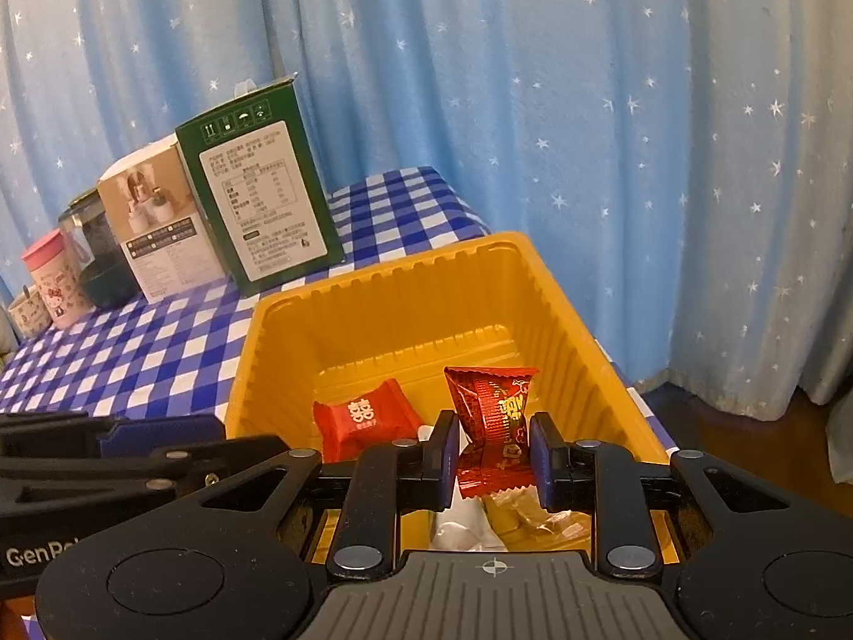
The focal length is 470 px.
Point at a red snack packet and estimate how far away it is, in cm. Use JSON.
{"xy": [496, 410], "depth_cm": 13.7}
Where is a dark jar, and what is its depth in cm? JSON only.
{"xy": [103, 254], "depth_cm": 49.0}
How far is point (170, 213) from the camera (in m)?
0.45
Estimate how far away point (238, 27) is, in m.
0.52
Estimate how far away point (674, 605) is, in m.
0.05
